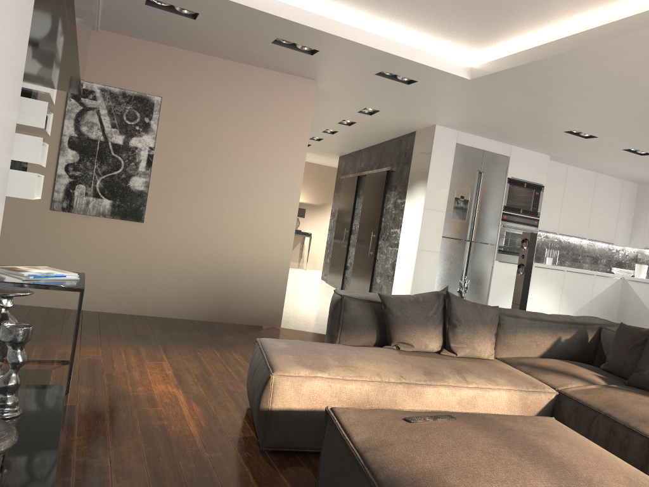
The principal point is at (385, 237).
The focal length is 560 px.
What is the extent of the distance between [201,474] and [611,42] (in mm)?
3354

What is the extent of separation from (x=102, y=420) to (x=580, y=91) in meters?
4.14

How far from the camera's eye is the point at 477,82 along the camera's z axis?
481cm

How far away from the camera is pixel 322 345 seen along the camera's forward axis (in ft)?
10.2

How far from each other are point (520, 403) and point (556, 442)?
37.4 inches

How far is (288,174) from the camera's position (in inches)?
218

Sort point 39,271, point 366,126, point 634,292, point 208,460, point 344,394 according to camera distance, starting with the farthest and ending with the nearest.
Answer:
point 634,292 → point 366,126 → point 39,271 → point 344,394 → point 208,460

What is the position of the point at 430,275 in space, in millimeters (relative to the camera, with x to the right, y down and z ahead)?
(548, 466, 6920)

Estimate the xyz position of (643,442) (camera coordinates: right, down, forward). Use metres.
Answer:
(1.12, 0.89, 2.42)

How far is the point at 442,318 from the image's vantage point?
3400mm

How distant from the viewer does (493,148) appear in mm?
7233

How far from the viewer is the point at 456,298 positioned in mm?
3379

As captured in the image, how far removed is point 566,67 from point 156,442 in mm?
3600

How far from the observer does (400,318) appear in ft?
10.8

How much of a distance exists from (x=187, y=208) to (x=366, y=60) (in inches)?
85.5

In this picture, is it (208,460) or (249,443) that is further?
(249,443)

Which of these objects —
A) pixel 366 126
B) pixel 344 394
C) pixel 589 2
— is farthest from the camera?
pixel 366 126

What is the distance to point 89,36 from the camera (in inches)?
86.8

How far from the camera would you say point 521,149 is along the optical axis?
24.5ft

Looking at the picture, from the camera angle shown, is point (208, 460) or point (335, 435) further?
point (208, 460)

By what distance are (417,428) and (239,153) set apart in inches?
159

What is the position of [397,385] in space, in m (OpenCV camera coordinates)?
(0.06, 0.72, 2.71)
